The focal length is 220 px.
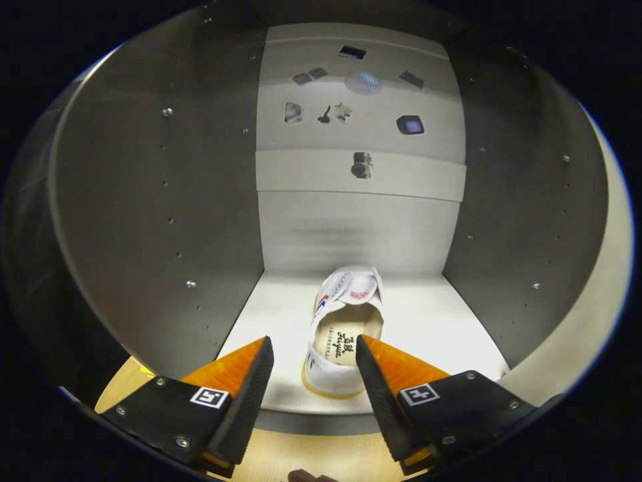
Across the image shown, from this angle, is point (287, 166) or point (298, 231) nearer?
point (287, 166)

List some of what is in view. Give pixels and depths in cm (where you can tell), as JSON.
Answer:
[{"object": "light wooden floor", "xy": [309, 459]}, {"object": "bottom shelf", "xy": [437, 328], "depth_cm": 22.8}, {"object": "white sneaker", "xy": [342, 328]}, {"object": "back panel", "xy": [360, 134], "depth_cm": 28.5}]

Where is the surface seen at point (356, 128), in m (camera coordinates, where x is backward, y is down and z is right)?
(-0.282, -0.192, 0.054)

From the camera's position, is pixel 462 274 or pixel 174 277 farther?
pixel 462 274

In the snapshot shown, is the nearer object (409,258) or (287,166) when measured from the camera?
(287,166)

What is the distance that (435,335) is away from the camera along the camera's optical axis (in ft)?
0.71

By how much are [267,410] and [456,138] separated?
471mm

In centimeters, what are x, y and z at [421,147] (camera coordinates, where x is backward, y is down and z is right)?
(-28.4, -16.6, 15.5)

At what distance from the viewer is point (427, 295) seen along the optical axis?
296mm

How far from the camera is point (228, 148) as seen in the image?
8.34 inches

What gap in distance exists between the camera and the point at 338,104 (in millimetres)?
267

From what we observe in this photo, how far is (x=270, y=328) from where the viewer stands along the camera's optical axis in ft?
0.78

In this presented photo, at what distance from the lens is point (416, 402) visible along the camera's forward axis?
5.4cm

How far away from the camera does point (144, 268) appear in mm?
108

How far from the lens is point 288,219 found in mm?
340

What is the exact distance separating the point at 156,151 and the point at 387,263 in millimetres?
364

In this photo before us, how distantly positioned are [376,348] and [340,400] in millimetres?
92

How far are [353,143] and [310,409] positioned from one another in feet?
1.22
